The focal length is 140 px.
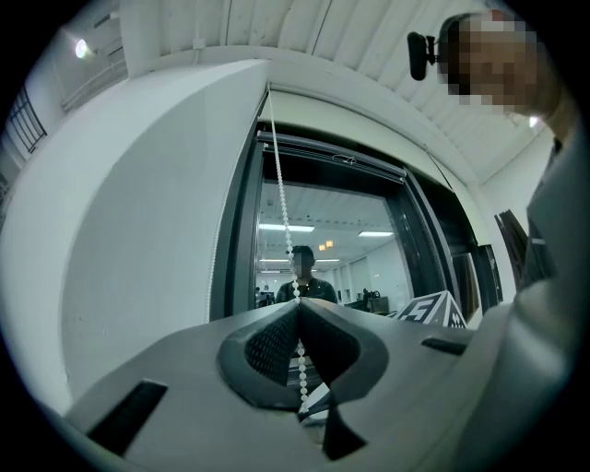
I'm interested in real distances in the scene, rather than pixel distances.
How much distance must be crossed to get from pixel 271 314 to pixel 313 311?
1.12 inches

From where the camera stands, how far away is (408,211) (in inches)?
23.74

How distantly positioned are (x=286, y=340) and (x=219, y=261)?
8.32 inches

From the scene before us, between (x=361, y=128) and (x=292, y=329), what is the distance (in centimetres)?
97.6

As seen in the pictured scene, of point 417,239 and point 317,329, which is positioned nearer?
point 317,329

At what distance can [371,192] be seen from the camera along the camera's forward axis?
67.8 centimetres

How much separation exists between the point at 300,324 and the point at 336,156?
61.2cm

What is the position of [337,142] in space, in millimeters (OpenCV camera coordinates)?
(194, -424, 554)

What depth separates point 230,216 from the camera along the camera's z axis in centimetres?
28.8

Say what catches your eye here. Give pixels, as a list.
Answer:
- bead chain (282, 199)

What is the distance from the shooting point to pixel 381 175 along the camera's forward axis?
58.8 cm

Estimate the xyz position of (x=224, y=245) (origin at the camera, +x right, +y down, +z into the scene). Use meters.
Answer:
(-0.141, 0.022, 0.258)

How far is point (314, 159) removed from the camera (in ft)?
1.656

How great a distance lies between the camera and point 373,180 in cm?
60.8

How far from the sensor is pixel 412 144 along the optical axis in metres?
0.897

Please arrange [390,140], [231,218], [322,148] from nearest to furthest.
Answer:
1. [231,218]
2. [322,148]
3. [390,140]

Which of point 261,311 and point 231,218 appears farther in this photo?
point 231,218

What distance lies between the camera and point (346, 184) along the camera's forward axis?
626 mm
